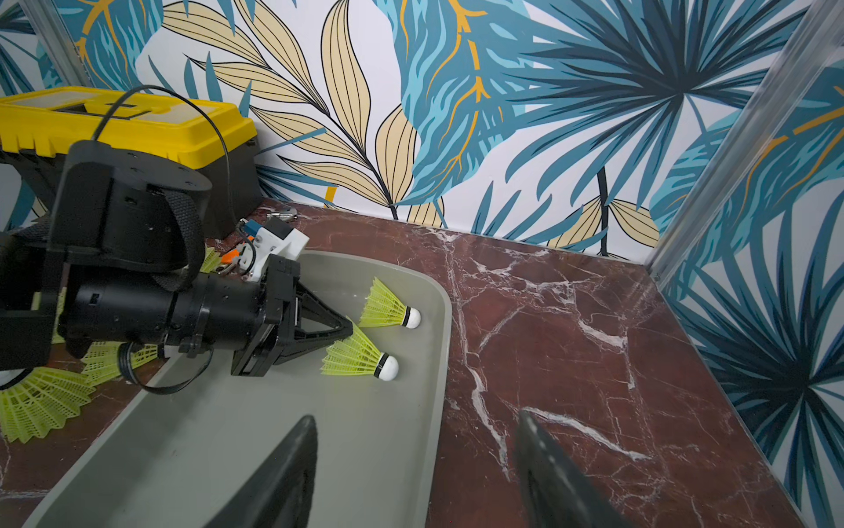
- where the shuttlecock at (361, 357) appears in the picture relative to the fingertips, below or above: above
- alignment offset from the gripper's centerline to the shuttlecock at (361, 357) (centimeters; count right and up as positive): -6.1, -14.7
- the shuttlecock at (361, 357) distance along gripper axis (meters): 0.185
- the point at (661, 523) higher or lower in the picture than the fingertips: lower
